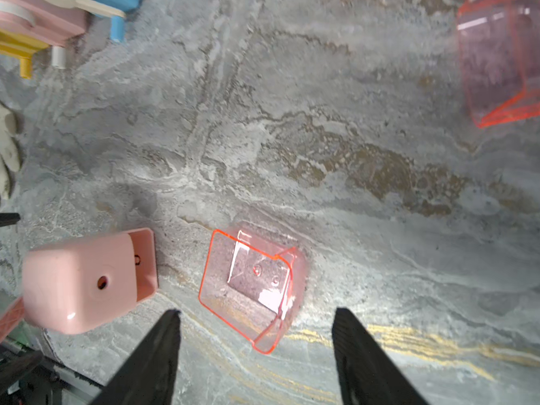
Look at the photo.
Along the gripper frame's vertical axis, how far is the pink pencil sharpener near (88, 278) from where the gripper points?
4.9 centimeters down

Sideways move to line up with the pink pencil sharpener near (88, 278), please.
11.2 centimeters to the left

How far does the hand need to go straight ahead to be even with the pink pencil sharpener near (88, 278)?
Approx. 6.5 centimeters

